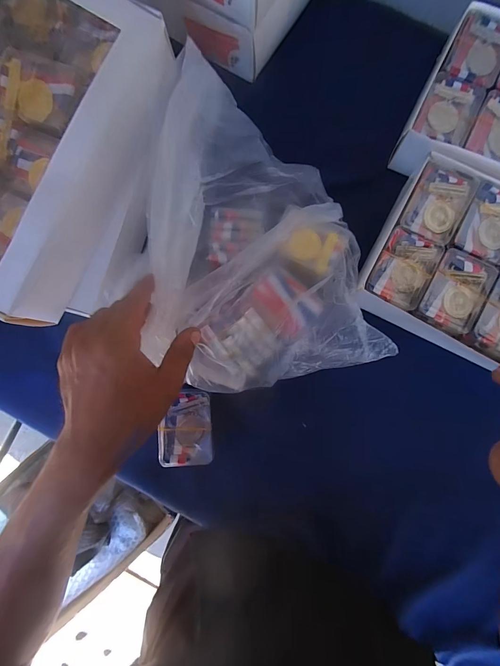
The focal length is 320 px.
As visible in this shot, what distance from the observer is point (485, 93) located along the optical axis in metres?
0.342

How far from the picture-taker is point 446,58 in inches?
13.61

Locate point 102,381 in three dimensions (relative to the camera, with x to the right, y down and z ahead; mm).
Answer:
(-104, 34, 223)

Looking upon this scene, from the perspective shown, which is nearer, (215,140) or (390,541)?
(215,140)

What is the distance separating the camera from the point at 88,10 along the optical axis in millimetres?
280

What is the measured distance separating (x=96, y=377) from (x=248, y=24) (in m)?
0.399

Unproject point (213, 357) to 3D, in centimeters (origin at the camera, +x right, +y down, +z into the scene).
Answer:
(-3.5, 2.4, 30.7)

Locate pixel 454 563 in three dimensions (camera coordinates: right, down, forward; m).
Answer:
(0.227, 0.255, 0.351)

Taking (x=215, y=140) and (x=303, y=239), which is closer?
(x=215, y=140)

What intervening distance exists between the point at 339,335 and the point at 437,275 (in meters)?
0.128

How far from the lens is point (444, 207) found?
0.340m

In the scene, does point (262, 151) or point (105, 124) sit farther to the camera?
point (262, 151)

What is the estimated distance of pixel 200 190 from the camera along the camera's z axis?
0.294m

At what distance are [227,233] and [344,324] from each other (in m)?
0.151

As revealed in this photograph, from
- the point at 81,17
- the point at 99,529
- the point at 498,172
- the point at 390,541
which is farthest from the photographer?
the point at 99,529

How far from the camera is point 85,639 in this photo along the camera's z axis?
137.9cm

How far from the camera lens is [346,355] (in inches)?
12.35

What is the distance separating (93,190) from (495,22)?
46.4 centimetres

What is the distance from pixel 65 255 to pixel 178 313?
12.7cm

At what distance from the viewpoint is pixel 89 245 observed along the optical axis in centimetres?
32.4

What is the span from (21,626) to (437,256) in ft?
1.644

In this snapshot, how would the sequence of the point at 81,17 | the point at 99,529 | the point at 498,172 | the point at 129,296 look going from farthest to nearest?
the point at 99,529 > the point at 498,172 > the point at 81,17 > the point at 129,296

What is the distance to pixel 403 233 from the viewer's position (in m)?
0.332
